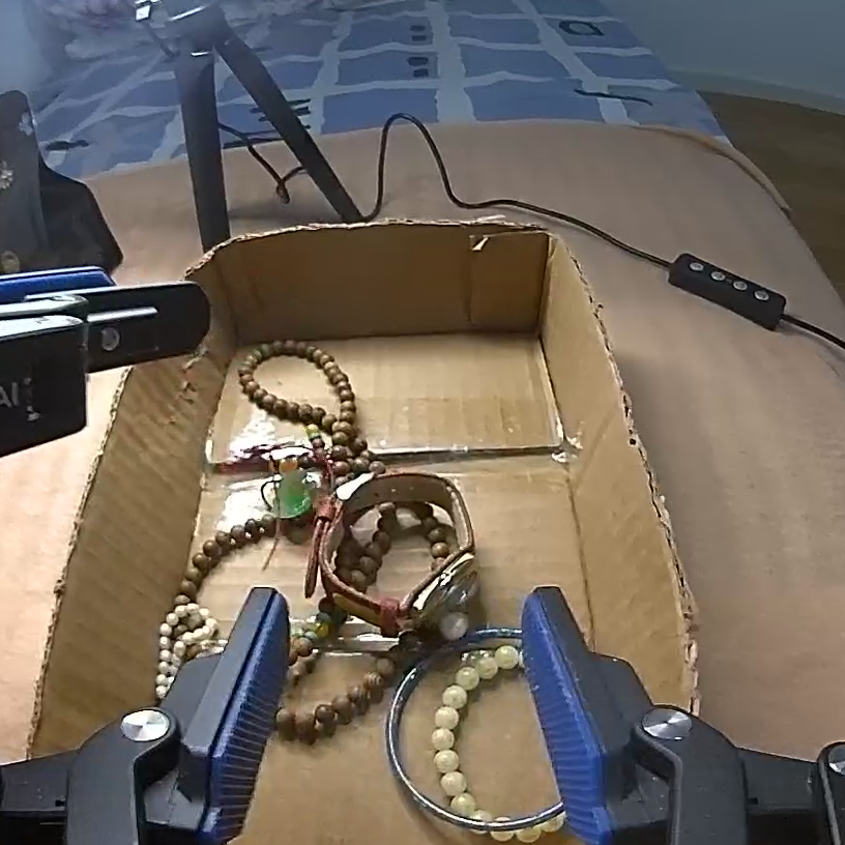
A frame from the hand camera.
In a horizontally flipped, selfie-style version of this photo, is the tan bed cover at (835, 584) on the right or left? Return JSON. -> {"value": "left"}
If the image is given a quarter turn counterclockwise, would the leather strap watch at (449, 589) end up below or above the black tripod at (185, 24)? Return JSON. -> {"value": "above"}
Of the two ends of the x-interval covering the leather strap watch at (449, 589) and the black tripod at (185, 24), which, right or left, is set by the leather strap watch at (449, 589)? Return JSON. -> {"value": "right"}
